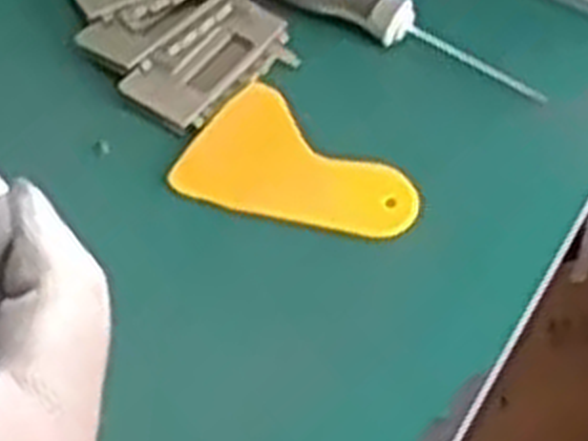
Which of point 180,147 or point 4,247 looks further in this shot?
point 180,147

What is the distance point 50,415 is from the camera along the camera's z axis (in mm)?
277

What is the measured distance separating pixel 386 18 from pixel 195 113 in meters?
0.105

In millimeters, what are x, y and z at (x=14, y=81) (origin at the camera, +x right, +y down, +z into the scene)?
(-134, -68, 640)

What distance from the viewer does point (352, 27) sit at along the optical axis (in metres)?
0.669

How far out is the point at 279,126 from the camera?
24.59 inches

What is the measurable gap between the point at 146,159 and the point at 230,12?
0.094m

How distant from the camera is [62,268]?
0.292 meters

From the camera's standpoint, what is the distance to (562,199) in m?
0.640

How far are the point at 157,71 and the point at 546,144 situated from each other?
0.181 m

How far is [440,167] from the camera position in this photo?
2.074 feet

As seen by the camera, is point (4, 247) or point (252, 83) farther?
point (252, 83)

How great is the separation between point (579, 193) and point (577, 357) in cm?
60.6

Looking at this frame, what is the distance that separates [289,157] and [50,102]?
0.117 metres

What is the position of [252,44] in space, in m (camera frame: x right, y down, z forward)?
(-0.020, -0.085, 0.660)

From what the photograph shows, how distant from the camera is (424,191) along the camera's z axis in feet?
2.055

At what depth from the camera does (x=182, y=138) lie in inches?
24.65

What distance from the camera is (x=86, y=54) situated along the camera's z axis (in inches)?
25.19

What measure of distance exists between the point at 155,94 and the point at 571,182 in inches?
7.64

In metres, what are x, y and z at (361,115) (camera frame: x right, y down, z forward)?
(0.031, -0.049, 0.649)
